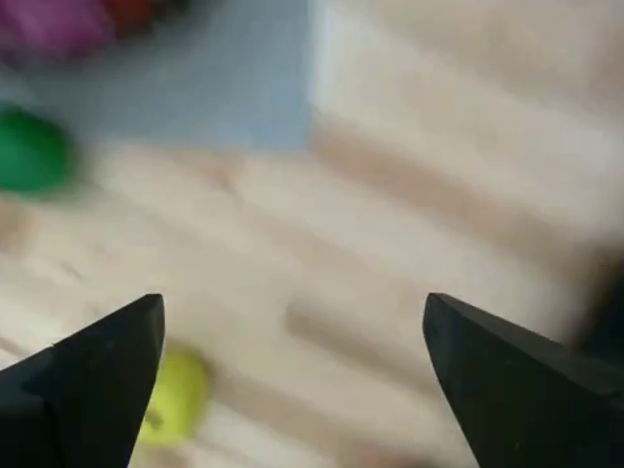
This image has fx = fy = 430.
Is the green lime at x=20, y=146 rightward of where the gripper currently is? True or false? Answer: False
How far would the fingers have to move in a straight line to touch the green apple at x=181, y=386? Answer: Around 23.9 centimetres
Camera-to-green lime at x=20, y=146 range? Answer: Around 29.0 centimetres
